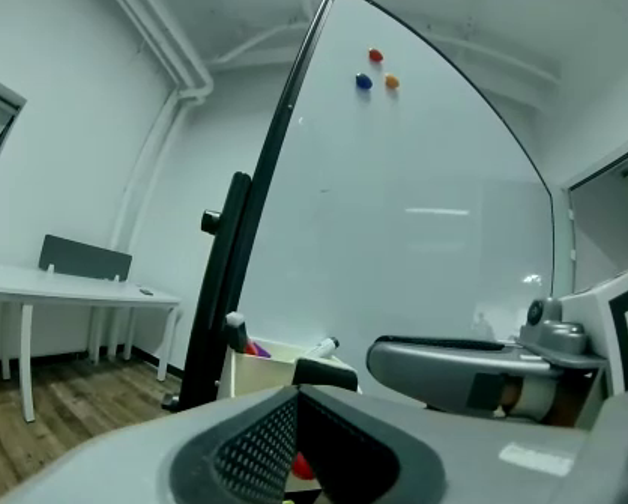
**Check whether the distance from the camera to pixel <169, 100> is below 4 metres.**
yes

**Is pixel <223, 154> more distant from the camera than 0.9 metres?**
yes

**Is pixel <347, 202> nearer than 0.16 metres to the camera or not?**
no

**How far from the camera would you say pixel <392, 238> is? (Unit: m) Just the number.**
0.31

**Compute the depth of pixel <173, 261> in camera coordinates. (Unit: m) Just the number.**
1.80

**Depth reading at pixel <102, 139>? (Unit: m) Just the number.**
1.30

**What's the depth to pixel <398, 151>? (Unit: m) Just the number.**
0.34

